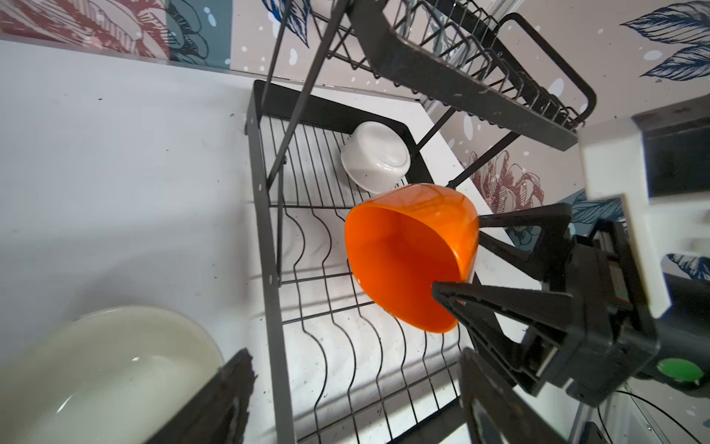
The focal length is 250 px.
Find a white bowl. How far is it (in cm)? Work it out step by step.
Position in the image: (375, 153)
Opposite edges: (352, 134), (398, 180)
Apparent size = √((398 − 352)² + (180 − 134)²) = 65 px
Actual size ≈ 9.5 cm
Depth = focal length × actual size / apparent size = 250 × 9.5 / 65 = 36.5 cm
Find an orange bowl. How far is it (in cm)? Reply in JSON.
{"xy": [422, 218], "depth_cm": 16.9}
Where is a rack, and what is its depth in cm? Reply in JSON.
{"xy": [381, 393], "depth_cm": 27.3}
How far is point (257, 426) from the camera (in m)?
0.218
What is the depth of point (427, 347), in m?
0.333
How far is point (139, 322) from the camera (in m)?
0.161
